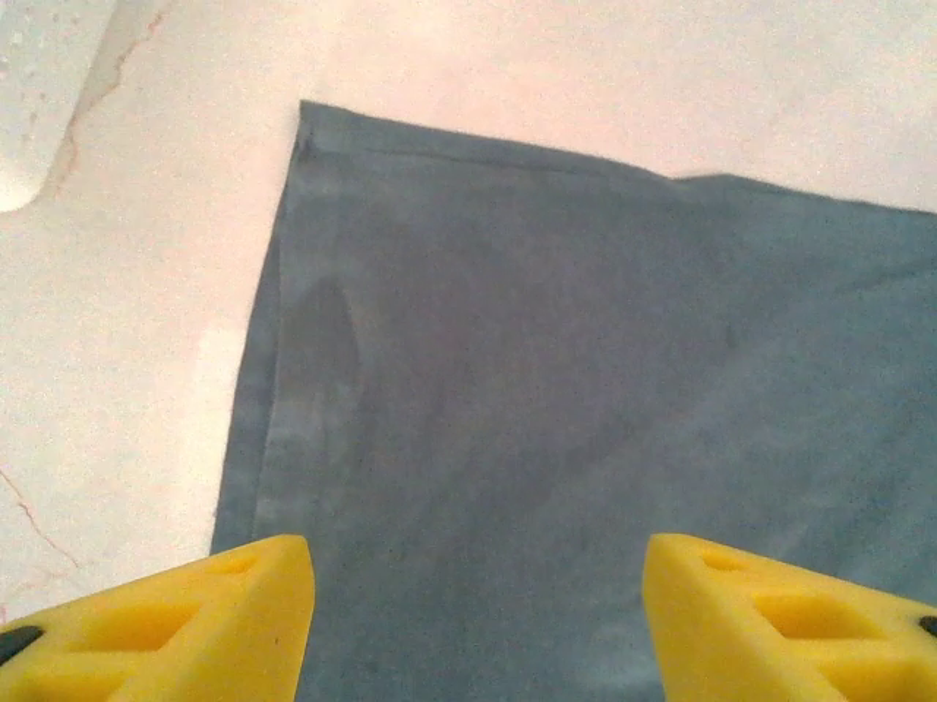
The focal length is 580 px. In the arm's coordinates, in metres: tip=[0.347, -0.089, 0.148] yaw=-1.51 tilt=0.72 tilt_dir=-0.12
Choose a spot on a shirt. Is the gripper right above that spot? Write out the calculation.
Shirt: pixel (483, 351)
Spot straight below the gripper: (424, 529)
Error right in the image ≈ 0.023 m
Error up in the image ≈ 0.070 m
Image right, in the arm's axes = (cos(yaw), sin(yaw)) = (cos(-1.51), sin(-1.51)) = (0.061, -0.998)
Image up, in the arm's axes = (-sin(yaw), cos(yaw)) = (0.998, 0.061)
Move = error right * image right + error up * image up = 0.023 * (0.061, -0.998) + 0.070 * (0.998, 0.061) = (0.071, -0.019) m
New position = tip + move = (0.347, -0.089) + (0.071, -0.019) = (0.418, -0.108) m
Distance to move = sqrt(0.071^2 + (-0.019)^2) = 0.073 m
Lined up (within 0.02 m)? 0.073 >= 0.02, so no
